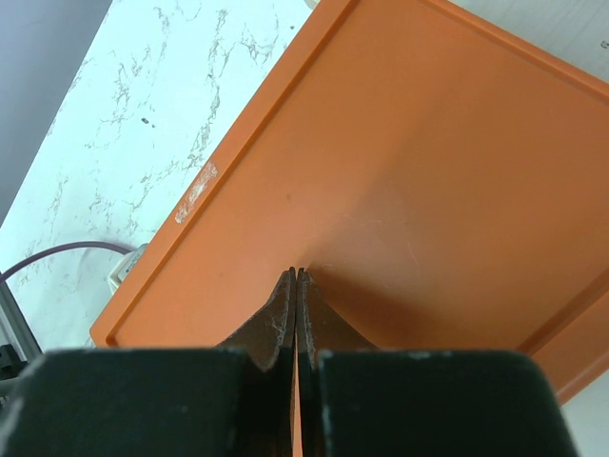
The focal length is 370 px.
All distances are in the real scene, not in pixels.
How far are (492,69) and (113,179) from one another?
433 mm

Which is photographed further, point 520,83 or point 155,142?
point 155,142

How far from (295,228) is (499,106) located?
0.09 m

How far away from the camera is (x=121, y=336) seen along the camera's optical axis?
0.20 metres

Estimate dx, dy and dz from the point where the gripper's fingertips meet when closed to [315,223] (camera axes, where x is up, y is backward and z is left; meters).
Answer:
(0.023, -0.004, -0.007)

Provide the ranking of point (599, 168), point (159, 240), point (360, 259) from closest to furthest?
1. point (599, 168)
2. point (360, 259)
3. point (159, 240)

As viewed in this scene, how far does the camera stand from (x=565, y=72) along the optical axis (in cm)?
11.4

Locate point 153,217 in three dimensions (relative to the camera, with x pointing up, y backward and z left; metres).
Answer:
(0.013, -0.405, 0.163)

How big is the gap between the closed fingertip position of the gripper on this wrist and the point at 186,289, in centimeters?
6.3

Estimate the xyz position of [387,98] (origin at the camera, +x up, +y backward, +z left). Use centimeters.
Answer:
(5.0, -14.2, -3.2)

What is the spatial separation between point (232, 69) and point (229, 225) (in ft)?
0.84

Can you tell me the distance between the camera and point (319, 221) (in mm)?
152

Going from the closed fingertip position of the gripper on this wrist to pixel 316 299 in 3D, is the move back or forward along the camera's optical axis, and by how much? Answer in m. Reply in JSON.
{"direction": "back", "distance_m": 0.035}

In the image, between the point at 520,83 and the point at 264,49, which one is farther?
the point at 264,49

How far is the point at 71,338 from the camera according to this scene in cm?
45.5

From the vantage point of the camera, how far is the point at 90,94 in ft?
1.59

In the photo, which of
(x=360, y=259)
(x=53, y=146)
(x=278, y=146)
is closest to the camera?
(x=360, y=259)

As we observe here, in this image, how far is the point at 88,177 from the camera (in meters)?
0.47

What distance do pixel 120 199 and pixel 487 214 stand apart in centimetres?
41.8

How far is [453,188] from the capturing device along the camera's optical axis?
128 mm

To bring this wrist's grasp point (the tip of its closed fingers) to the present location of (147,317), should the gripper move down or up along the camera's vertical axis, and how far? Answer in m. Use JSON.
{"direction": "down", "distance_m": 0.025}

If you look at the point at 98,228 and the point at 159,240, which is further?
the point at 98,228

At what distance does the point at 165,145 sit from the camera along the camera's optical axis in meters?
0.41

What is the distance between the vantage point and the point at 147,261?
19.0 centimetres

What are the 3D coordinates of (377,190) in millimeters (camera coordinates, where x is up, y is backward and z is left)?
(15, -141, -28)

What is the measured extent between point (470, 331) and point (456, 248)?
0.091ft

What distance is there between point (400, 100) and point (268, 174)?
0.06 metres
